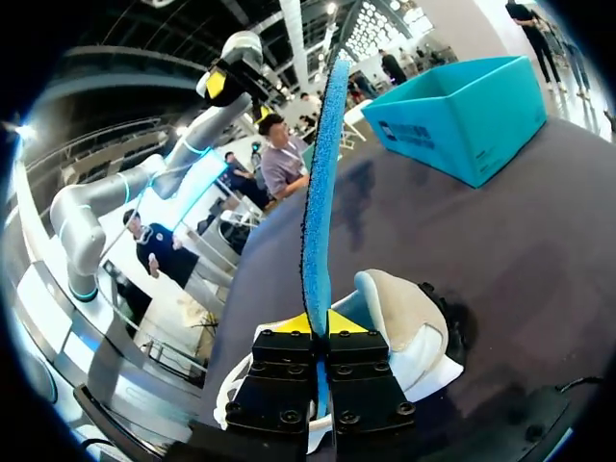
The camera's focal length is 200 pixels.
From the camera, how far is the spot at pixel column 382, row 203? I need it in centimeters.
approximately 36.2 cm

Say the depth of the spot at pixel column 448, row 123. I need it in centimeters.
approximately 19.1 cm

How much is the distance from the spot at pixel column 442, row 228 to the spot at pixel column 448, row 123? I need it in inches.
approximately 5.5 in

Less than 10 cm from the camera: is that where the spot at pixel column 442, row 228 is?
nope

